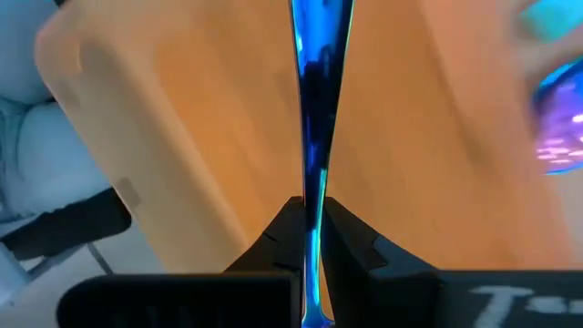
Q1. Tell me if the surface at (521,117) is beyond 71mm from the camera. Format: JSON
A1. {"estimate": true}

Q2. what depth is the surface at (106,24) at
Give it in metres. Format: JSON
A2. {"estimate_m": 0.199}

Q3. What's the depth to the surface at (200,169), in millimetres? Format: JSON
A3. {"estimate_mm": 218}

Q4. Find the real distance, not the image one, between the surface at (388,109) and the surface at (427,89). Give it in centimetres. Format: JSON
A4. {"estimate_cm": 2.2}

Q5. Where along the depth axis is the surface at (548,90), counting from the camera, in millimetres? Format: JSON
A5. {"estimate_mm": 137}

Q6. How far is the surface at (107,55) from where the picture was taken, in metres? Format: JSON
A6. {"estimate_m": 0.205}

